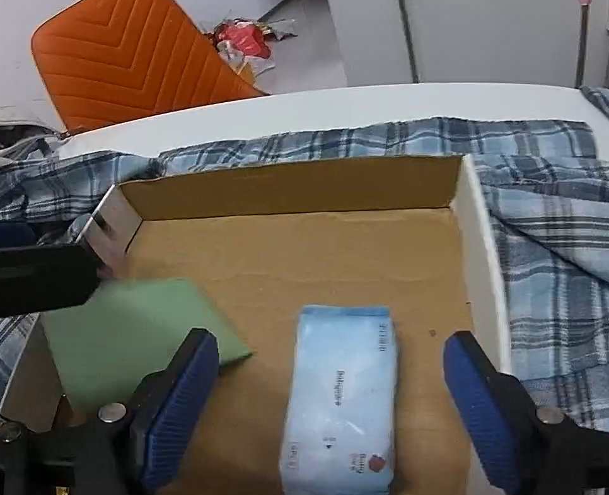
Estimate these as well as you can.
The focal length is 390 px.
Input: Estimate depth: the spot at (382, 347). No need to be exact.
Output: 154mm
Input: In terms of distance to the camera, which is greater: the spot at (328, 46) or the spot at (126, 86)?
Output: the spot at (328, 46)
Input: What's the straight distance from the spot at (210, 471) over to the spot at (328, 46)? No need to be exact.
Output: 2589mm
Input: How distant is the spot at (382, 347) from the spot at (196, 4)? No need to be exact.
Output: 2768mm
Input: Distance of the spot at (126, 86) relative to the spot at (543, 494)? No need to be exact.
Output: 922mm
